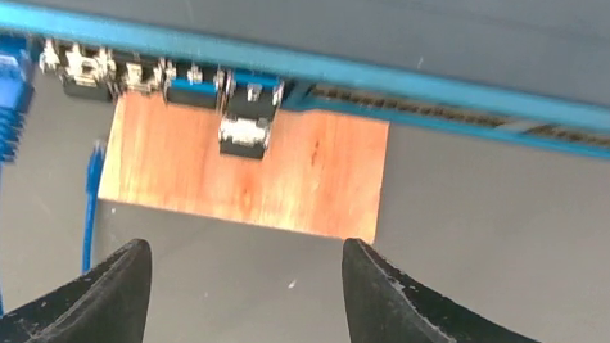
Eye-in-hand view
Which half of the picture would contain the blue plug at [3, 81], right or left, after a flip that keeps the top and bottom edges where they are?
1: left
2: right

2

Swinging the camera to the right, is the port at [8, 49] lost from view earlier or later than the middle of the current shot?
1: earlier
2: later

1

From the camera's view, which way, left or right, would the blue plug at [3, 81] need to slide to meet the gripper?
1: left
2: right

2

